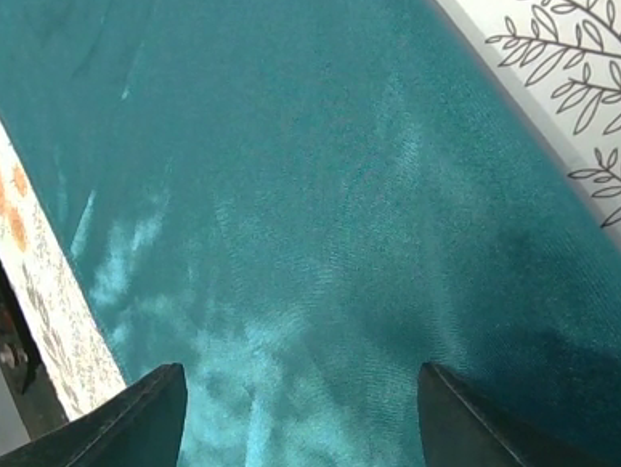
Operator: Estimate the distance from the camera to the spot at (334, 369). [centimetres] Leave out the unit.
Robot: 17.5
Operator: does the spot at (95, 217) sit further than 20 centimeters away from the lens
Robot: Yes
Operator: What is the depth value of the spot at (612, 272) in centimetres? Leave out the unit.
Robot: 11.2
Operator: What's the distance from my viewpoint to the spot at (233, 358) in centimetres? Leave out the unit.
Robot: 21.6
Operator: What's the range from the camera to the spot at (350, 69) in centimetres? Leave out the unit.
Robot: 15.0
